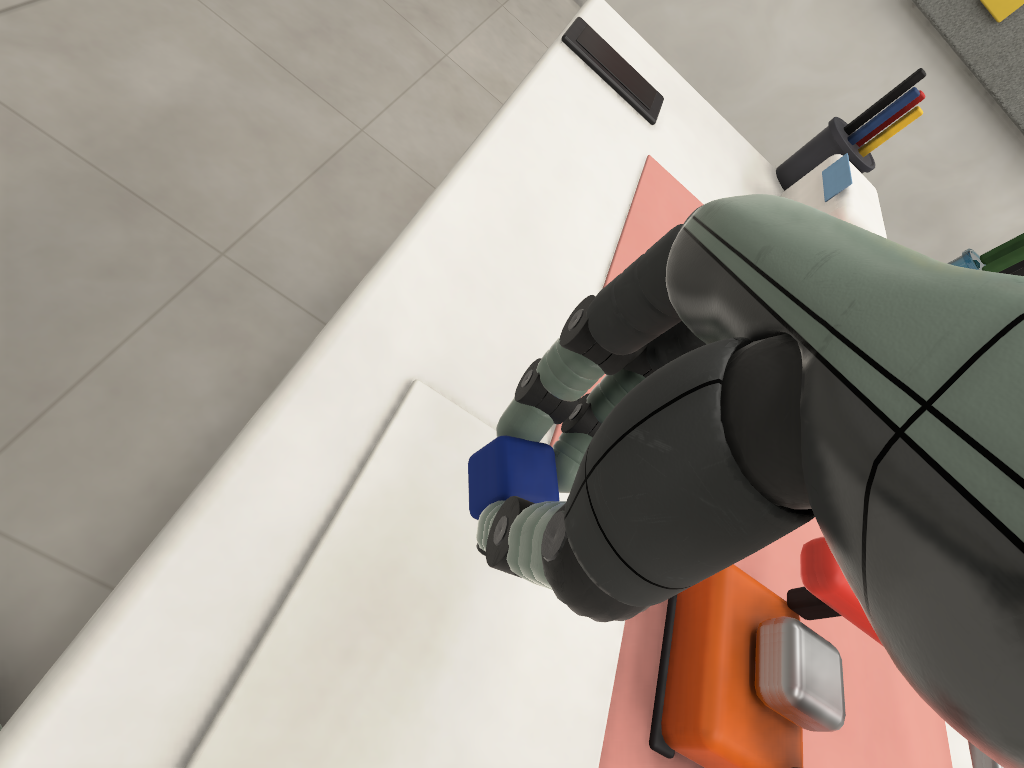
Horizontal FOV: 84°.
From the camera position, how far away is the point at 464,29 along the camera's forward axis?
6.755ft

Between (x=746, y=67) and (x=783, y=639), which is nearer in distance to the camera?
(x=783, y=639)

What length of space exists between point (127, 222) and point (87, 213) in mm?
61

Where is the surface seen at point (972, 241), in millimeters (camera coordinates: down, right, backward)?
(-740, 2392, -2959)

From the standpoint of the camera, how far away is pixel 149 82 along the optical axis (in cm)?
123.4

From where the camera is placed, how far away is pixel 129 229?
1.071m

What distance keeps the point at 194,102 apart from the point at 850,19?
2.661 m

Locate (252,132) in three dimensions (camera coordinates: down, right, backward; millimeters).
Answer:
(-587, -606, -1329)

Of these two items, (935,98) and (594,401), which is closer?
(594,401)

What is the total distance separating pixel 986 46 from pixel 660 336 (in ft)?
10.356

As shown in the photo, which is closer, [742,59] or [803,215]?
[803,215]

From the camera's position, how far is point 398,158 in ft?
5.139

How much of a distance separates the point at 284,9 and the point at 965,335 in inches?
76.78

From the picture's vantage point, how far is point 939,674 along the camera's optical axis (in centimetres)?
6.2

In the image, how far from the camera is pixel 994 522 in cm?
5.5

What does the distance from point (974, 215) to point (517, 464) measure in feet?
11.972

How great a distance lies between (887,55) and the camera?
2520mm

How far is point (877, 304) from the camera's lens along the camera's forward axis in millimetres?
77

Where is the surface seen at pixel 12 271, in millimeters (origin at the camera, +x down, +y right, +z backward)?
(-185, -819, -934)

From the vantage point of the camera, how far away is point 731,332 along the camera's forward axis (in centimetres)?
10.8

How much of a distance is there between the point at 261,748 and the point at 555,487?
155 mm

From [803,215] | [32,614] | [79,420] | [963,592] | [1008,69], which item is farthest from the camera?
[1008,69]

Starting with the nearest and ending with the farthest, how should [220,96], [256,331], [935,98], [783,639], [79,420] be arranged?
[783,639], [79,420], [256,331], [220,96], [935,98]
